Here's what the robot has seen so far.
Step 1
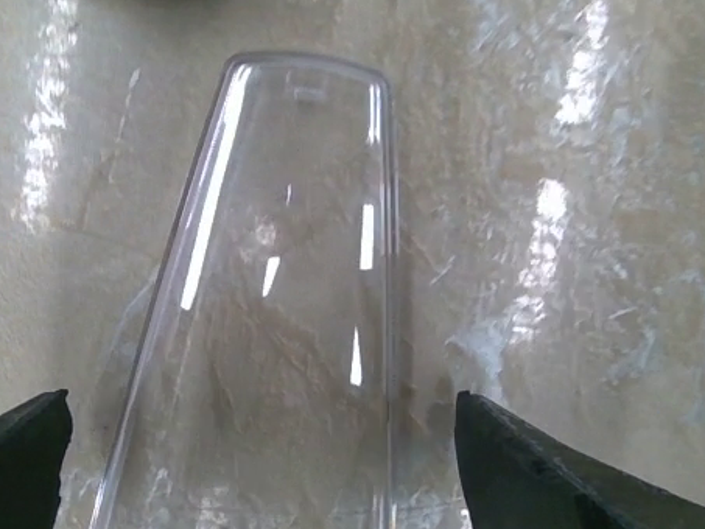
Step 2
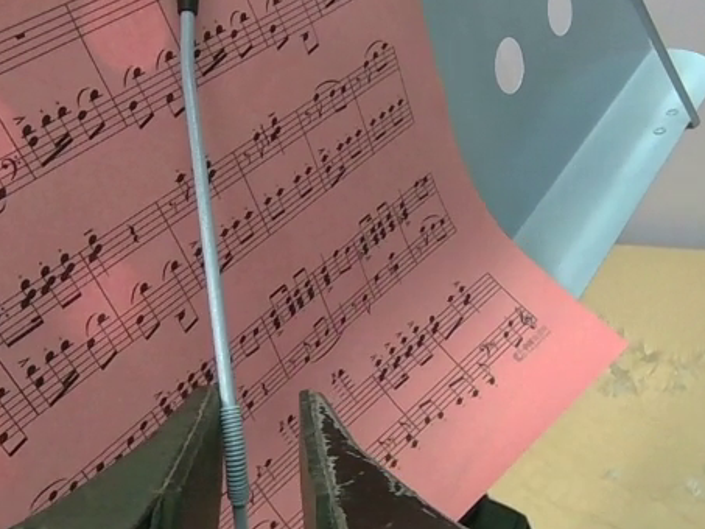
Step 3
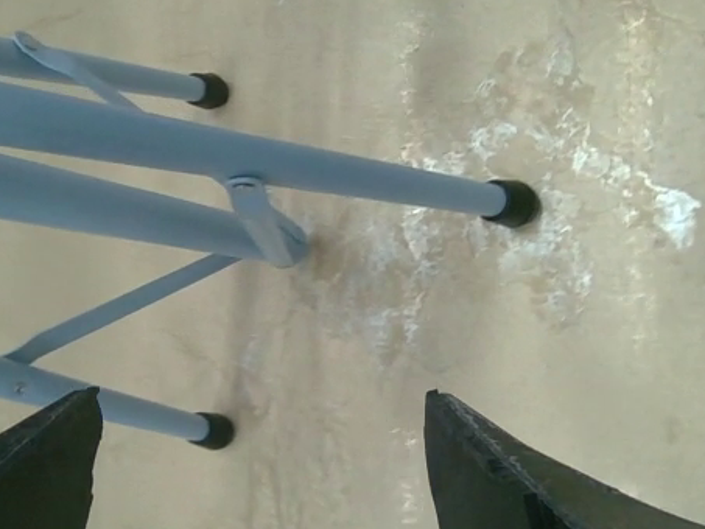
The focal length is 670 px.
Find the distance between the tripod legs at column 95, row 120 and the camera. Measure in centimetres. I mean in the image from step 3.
15.0 centimeters
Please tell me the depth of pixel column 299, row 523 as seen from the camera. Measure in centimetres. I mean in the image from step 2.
18.1 centimeters
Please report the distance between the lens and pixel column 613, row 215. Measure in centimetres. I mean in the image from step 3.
28.7 centimeters
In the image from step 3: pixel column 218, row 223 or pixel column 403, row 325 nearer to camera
pixel column 218, row 223
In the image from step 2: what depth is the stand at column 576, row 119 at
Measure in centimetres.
28.6 centimeters
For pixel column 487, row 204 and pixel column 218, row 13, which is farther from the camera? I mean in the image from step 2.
pixel column 487, row 204
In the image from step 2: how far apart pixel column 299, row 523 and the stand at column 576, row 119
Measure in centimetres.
19.9 centimeters
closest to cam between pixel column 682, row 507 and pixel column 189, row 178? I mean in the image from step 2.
pixel column 189, row 178
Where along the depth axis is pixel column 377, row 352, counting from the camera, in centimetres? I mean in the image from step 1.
15.9 centimeters
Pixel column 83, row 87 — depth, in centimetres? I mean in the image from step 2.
14.4 centimeters
